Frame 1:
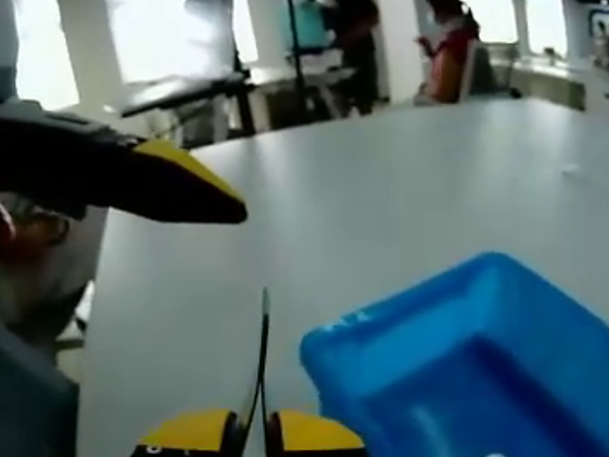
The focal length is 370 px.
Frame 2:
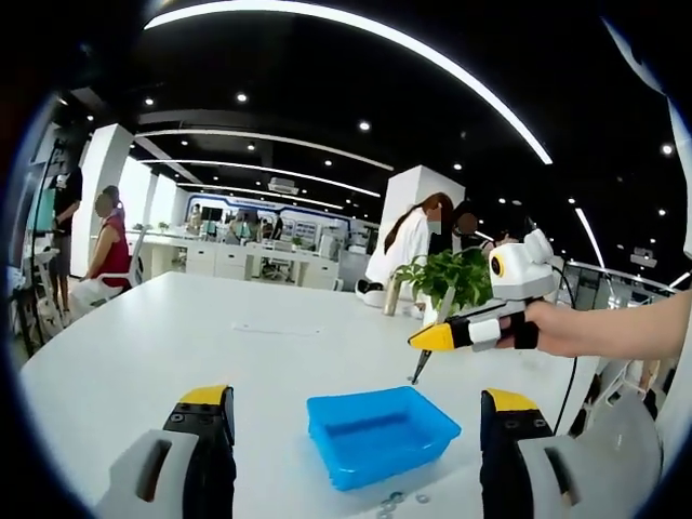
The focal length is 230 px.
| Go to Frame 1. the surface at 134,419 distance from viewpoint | 160mm |
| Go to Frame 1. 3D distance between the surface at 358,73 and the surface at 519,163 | 1965mm |
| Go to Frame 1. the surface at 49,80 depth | 3144mm |
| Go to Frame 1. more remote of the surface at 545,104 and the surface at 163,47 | the surface at 163,47 |
